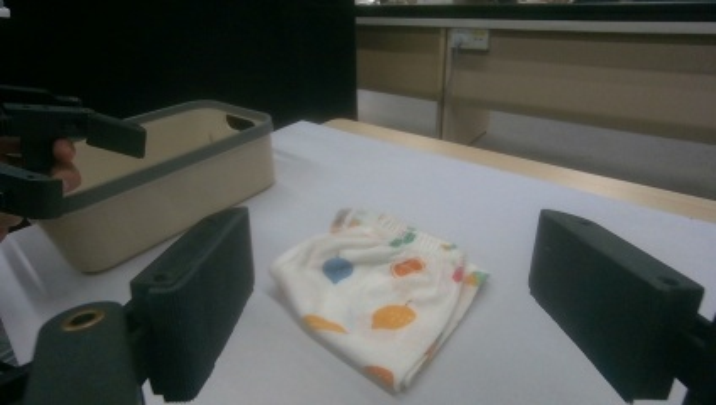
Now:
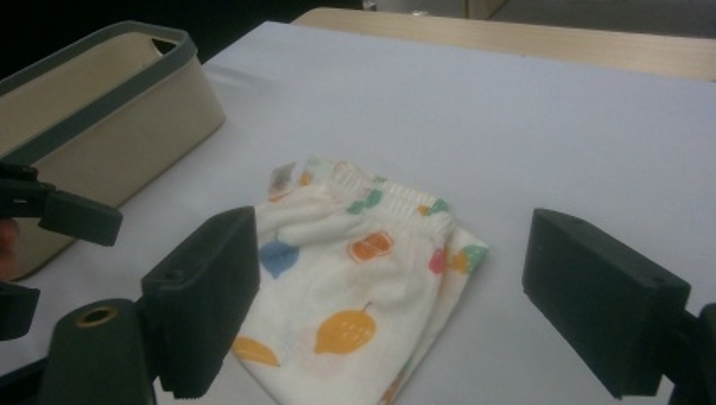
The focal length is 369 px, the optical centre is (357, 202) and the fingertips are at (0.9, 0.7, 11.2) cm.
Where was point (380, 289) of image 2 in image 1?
[417, 292]
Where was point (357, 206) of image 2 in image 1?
[397, 242]
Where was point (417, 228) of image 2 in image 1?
[442, 257]
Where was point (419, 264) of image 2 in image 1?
[445, 277]
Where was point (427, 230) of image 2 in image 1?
[449, 258]
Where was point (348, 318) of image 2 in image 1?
[394, 309]
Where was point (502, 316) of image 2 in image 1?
[505, 313]
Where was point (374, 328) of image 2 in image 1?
[414, 315]
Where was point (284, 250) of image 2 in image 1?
[341, 266]
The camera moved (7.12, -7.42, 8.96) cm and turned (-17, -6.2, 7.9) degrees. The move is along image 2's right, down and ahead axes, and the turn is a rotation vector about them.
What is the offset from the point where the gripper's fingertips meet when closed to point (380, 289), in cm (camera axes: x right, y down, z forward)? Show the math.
Same point in image 1: (417, 292)
Lens distortion: small
Corrected for the turn = (417, 292) rotated by (17, 6.2, -7.9) degrees = (461, 170)
Shift in y = 170 − 289 = -119 px
Pixels from centre = 170 − 202 = -32 px
Depth = (focal length × move down − pixels from centre × move ahead) ÷ shift = (369 × (-7.42) − (-32) × 8.96) ÷ (-119) = (-2737.98 − (-286.72)) ÷ (-119) = -2451.26 ÷ (-119) = 20.6 cm
Right of the camera = (x − centre x) × depth ÷ focal length = (380 − 357) × 20.6 ÷ 369 = 1.3 cm
Down from the camera = (y − centre y) × depth ÷ focal length = (289 − 202) × 20.6 ÷ 369 = 4.9 cm
From the fingertips = (right, down, depth) − fingertips = (1.3, 4.9, 20.6) − (0.9, 0.7, 11.2) = (0.4, 4.2, 9.4) cm
If I closed now, would that point be between the fingertips? no
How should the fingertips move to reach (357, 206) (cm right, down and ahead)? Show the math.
Same point in image 1: (397, 242)
Lens distortion: small
Corrected for the turn = (397, 242) rotated by (17, 6.2, -7.9) degrees = (437, 122)
Shift in y = 122 − 206 = -84 px
Pixels from centre = 122 − 202 = -80 px
Depth = (focal length × move down − pixels from centre × move ahead) ÷ shift = (369 × (-7.42) − (-80) × 8.96) ÷ (-84) = (-2737.98 − (-716.8)) ÷ (-84) = -2021.18 ÷ (-84) = 24.1 cm
Right of the camera = (x − centre x) × depth ÷ focal length = (357 − 357) × 24.1 ÷ 369 = 0.0 cm
Down from the camera = (y − centre y) × depth ÷ focal length = (206 − 202) × 24.1 ÷ 369 = 0.3 cm
From the fingertips = (right, down, depth) − fingertips = (0.0, 0.3, 24.1) − (0.9, 0.7, 11.2) = (-0.9, -0.4, 12.9) cm
If I closed now, would that point be between the fingertips? no
